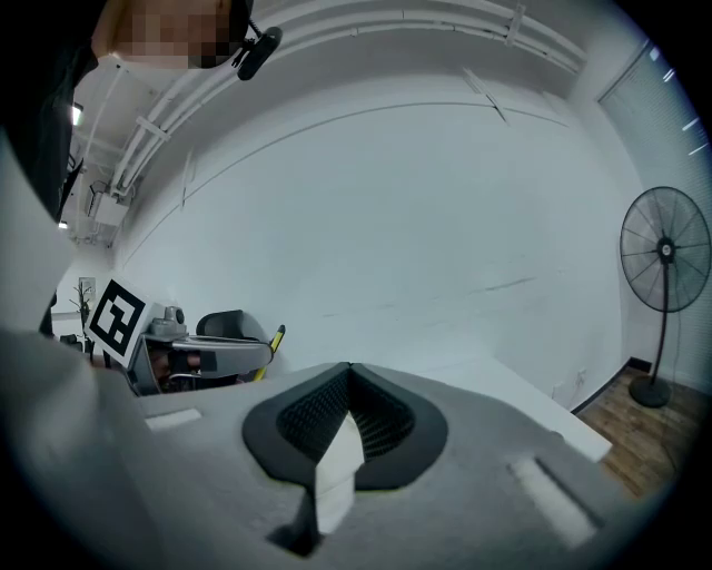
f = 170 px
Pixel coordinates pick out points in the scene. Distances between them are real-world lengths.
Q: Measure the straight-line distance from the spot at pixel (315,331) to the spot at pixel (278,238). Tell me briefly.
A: About 49.2 cm.
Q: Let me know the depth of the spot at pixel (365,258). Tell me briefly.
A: The camera is 71.3 cm from the spot at pixel (365,258).
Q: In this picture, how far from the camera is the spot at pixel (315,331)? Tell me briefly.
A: It's 75.2 cm away.
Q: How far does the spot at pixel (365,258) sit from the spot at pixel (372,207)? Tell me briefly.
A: Roughly 23.4 cm in a straight line.
